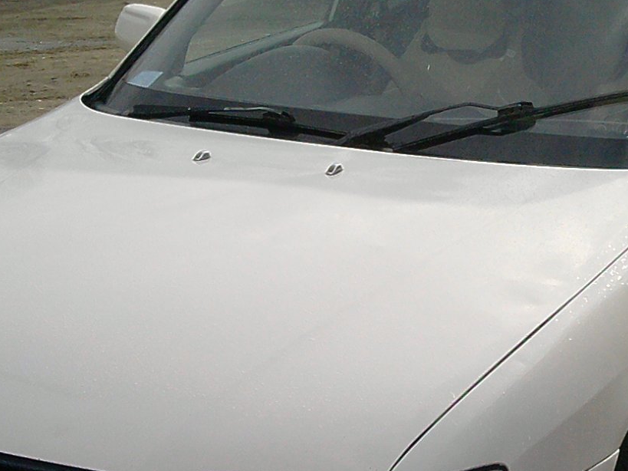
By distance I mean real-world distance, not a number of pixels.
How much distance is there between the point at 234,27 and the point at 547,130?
41.8 inches

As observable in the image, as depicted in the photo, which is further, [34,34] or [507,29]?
[34,34]

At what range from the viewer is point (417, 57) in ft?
10.4

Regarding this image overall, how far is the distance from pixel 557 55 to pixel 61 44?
7857mm

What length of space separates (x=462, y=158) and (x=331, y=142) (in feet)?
1.05

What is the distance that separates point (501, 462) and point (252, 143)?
124 centimetres

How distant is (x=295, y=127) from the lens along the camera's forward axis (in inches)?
120

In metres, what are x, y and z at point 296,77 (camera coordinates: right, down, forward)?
(-0.04, -0.39, 3.26)

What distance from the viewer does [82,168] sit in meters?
2.98

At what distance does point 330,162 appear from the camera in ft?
9.45

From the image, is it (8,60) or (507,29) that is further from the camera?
(8,60)

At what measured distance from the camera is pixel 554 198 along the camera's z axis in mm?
2630

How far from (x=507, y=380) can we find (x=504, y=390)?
0.08 ft

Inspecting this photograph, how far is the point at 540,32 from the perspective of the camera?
3.09m

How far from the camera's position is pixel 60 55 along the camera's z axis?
389 inches

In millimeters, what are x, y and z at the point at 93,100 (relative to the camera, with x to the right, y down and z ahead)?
(-577, -351, 3487)

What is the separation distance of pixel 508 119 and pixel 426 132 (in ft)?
0.61

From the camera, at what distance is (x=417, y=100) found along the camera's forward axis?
3.07 m

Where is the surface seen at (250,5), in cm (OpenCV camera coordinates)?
(-17, -64, 369)

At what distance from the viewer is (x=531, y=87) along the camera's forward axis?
3.00 metres
